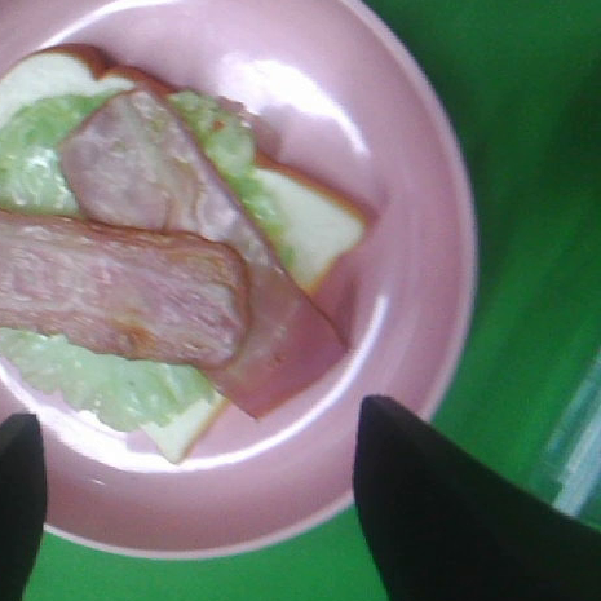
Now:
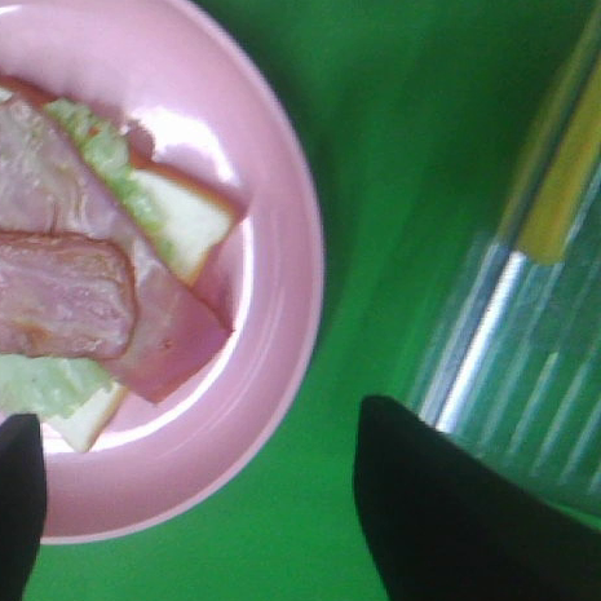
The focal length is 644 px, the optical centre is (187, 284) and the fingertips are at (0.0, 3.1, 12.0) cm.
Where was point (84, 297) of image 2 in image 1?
[193, 301]
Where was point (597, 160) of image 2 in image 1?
out of view
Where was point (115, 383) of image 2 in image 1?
[218, 394]
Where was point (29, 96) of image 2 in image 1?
[151, 86]
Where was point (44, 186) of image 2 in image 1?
[160, 181]
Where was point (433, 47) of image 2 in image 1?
out of view
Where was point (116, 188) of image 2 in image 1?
[238, 186]
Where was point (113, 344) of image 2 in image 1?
[219, 352]
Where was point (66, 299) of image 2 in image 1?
[173, 301]
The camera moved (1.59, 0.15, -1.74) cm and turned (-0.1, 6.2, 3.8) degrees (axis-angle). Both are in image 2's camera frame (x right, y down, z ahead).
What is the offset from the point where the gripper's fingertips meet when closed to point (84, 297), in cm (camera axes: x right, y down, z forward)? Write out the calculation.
Same point in image 1: (193, 301)
Lens distortion: small
Corrected for the turn = (193, 301) rotated by (0.1, -6.2, -3.8) degrees = (124, 302)
Shift in x = 124 − 84 = 40 px
Pixels from centre = 124 − 187 = -63 px
Depth = (focal length × move right − pixels from centre × move ahead) / shift = (644 × 1.59 − (-63) × (-1.74)) / 40 = (1023.96 − 109.62) / 40 = 914.34 / 40 = 22.9 cm
Right of the camera = (x − centre x) × depth / focal length = (84 − 187) × 22.9 / 644 = -3.7 cm
Down from the camera = (y − centre y) × depth / focal length = (297 − 284) × 22.9 / 644 = 0.5 cm
Offset = (right, down, depth) − fingertips = (-3.7, 0.5, 22.9) − (0.0, 3.1, 12.0) = (-3.7, -2.6, 10.9) cm
Would closing now pinch that exact spot? no
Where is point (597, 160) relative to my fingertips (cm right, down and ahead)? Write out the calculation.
Same point in image 1: out of view, so can't triangulate
Depth by eye ≈ 15.2 cm
Right of the camera = (x − centre x) × depth / focal length = (597 − 187) × 15.2 / 644 = 9.7 cm
Down from the camera = (y − centre y) × depth / focal length = (160 − 284) × 15.2 / 644 = -2.9 cm
Offset = (right, down, depth) − fingertips = (9.7, -2.9, 15.2) − (0.0, 3.1, 12.0) = (9.7, -6.0, 3.2) cm
Would closing now pinch that exact spot? no
